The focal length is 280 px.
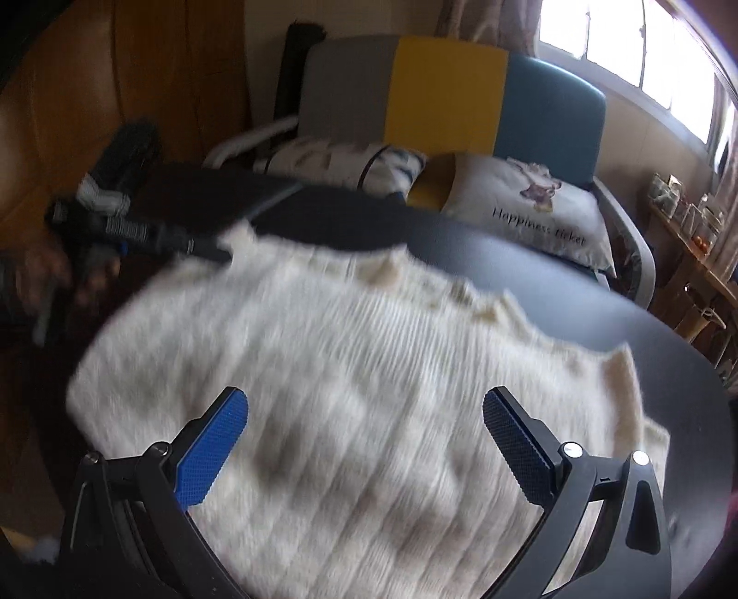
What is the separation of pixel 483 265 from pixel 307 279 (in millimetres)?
192

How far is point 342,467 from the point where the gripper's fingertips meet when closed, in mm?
56

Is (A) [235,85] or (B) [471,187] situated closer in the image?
(B) [471,187]

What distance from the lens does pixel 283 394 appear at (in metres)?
0.165

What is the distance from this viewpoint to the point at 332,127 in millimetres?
897

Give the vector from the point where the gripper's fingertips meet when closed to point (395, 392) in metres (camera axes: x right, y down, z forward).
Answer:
(0.018, 0.018, 0.041)

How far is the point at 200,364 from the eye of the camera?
17.6 centimetres

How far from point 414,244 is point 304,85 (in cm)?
99.0

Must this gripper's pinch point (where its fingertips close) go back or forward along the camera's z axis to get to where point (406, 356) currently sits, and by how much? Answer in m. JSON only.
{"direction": "forward", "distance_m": 0.057}

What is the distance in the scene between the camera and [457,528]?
11.3 cm

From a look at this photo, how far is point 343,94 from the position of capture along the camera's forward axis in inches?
31.84

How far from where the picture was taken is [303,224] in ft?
1.149

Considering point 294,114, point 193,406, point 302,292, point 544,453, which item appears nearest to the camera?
point 544,453

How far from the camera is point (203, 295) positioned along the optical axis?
22.4 cm

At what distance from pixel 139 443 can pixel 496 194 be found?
797 millimetres

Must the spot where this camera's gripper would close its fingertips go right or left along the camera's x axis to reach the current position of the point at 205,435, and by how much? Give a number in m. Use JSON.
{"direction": "left", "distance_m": 0.055}

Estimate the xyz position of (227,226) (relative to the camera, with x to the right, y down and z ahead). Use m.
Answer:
(-0.193, -0.114, 0.356)

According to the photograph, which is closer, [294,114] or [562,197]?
[562,197]

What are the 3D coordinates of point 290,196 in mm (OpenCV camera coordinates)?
(-115, -173, 410)

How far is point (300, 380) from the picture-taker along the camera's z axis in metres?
0.171

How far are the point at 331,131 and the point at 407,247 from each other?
84.6cm

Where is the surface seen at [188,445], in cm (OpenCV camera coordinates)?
(-5.6, 4.5, 7.0)

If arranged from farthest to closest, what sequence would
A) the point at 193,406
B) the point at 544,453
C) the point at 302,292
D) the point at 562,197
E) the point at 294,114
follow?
the point at 294,114 → the point at 562,197 → the point at 302,292 → the point at 193,406 → the point at 544,453

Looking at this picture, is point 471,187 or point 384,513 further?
point 471,187

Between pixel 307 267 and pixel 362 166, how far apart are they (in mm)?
570

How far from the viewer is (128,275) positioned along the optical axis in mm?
296

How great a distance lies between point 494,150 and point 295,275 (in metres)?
0.835
